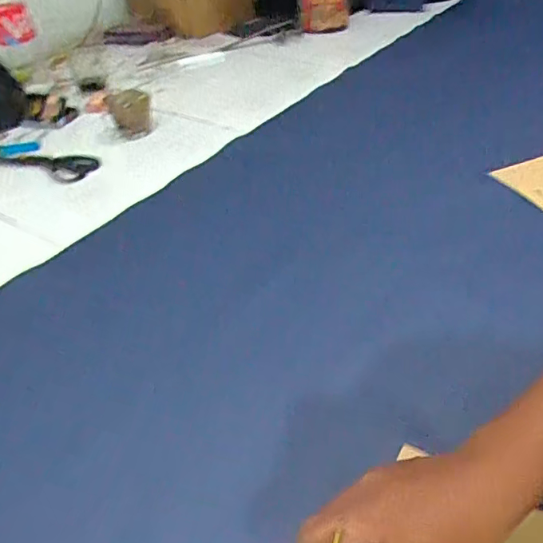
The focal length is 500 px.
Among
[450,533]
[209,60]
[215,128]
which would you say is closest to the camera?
[450,533]

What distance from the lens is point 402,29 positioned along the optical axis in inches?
60.49

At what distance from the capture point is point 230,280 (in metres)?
0.811

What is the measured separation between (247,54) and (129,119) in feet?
1.728

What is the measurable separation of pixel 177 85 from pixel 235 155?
1.374 ft

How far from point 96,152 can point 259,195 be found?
281 mm

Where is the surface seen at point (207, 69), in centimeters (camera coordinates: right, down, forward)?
(-15.6, -49.3, 120.5)

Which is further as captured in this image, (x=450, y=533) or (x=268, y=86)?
(x=268, y=86)

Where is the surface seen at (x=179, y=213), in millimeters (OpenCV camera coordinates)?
(-146, -94, 808)

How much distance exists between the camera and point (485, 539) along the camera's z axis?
28.6 cm

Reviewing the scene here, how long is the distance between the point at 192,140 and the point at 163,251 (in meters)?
0.264

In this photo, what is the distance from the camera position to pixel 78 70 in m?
1.073

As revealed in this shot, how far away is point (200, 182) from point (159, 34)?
882 mm

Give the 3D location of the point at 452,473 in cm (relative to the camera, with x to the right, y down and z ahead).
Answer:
(11.1, 12.3, 30.3)

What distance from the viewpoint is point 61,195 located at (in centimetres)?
78.8

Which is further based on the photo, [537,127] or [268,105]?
[268,105]

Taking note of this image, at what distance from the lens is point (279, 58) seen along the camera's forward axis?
4.235 ft

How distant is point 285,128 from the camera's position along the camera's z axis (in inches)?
36.60

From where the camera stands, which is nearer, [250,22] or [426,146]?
[426,146]

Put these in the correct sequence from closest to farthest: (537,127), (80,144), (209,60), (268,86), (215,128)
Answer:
(537,127) < (80,144) < (215,128) < (209,60) < (268,86)

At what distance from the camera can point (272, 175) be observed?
87.7 centimetres

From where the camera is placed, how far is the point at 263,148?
0.890 metres

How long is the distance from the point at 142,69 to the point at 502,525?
113.3cm
